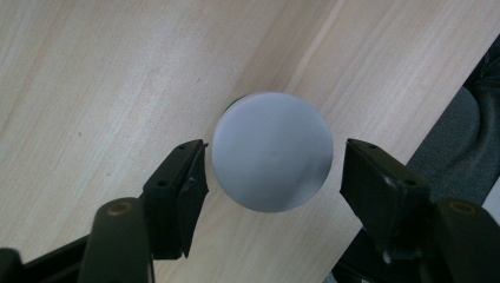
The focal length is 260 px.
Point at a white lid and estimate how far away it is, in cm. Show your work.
Pixel: (272, 144)
Endpoints: (212, 152), (331, 152)
Span in the image = 331 - 212 = 119 px
Actual span ~ 4.3 cm
Distance from the camera = focal length * actual span / span in the image = 260 * 4.3 / 119 = 9.4 cm
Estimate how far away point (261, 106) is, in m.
0.089
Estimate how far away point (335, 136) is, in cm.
14.3
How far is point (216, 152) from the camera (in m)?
0.091
